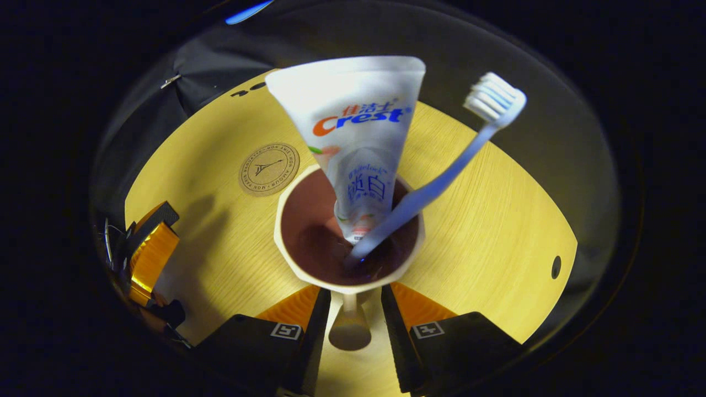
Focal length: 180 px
The surface at (x=219, y=215) — depth (centimeters)? Just the number.
18.4
The surface at (x=416, y=325) — depth (centimeters)? Just the number.
6.4
The surface at (x=248, y=101) — depth (centimeters)? Just the number.
29.7
The surface at (x=310, y=330) — depth (centimeters)? Just the number.
6.8
The surface at (x=326, y=305) — depth (centimeters)? Just the number.
10.3
The surface at (x=438, y=104) — depth (centimeters)? Just the number.
23.5
